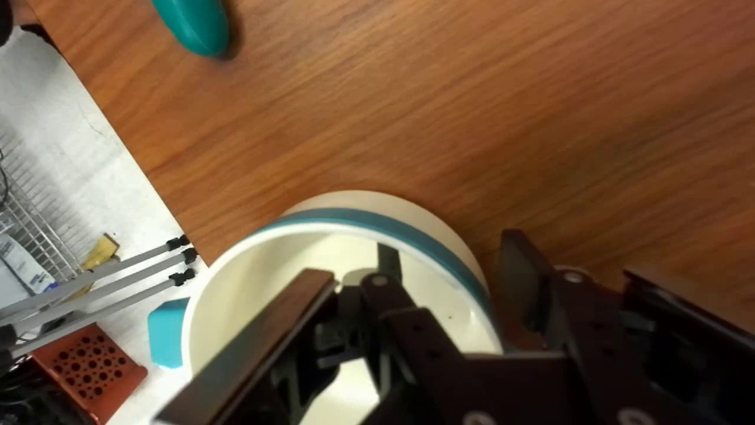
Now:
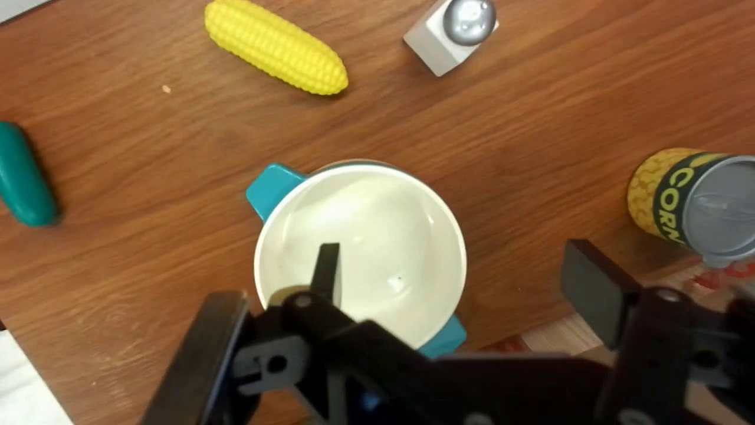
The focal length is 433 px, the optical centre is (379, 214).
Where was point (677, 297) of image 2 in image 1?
on the gripper
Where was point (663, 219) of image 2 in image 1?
out of view
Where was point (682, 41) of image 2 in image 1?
out of view
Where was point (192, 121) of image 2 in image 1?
out of view
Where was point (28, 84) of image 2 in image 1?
out of view
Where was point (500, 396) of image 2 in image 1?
on the gripper
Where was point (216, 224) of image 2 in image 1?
[474, 40]
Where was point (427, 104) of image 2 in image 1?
out of view
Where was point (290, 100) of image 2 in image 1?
out of view
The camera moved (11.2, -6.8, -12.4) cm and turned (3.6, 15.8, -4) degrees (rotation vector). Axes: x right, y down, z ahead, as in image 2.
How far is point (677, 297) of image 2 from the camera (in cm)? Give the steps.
Match in image 1: it moves with the camera, so can't triangulate
Depth ≈ 11.8 cm
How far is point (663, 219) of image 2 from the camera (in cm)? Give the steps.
Match in image 1: out of view, so can't triangulate
Depth ≈ 28.4 cm
